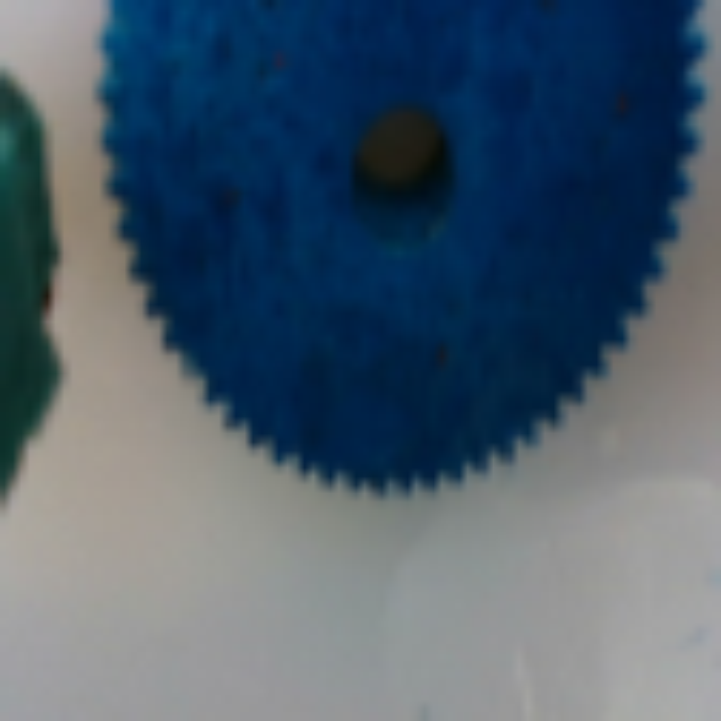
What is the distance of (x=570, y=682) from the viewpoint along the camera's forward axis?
11.33 inches

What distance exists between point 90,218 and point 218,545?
14.5 cm

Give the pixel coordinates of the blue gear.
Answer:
[381, 218]

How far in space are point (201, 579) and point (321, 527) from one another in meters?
0.06

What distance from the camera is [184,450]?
258mm

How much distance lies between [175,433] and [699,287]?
21.4 centimetres

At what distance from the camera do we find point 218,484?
0.26 m

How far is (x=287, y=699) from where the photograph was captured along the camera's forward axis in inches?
11.44

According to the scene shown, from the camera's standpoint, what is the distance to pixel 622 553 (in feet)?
0.86

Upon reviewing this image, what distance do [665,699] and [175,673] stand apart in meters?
0.25

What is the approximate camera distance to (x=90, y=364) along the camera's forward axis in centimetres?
25.1

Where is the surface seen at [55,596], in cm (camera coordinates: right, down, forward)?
(-15.0, 11.5, 28.7)

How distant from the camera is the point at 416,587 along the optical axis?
26.8 centimetres

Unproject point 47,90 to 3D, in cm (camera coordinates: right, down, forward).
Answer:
(-11.7, -10.0, 21.5)

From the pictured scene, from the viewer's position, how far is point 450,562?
0.868ft
